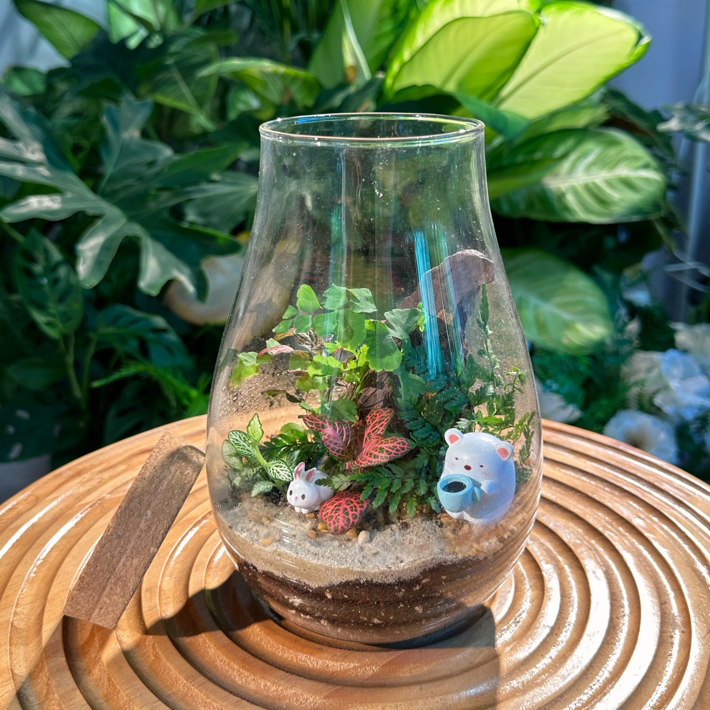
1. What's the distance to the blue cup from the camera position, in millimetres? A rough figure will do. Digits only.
492
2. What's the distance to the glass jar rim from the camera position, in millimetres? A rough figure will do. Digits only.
485
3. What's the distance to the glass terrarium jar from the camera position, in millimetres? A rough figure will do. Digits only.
504
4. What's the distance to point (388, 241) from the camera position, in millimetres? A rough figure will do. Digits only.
502
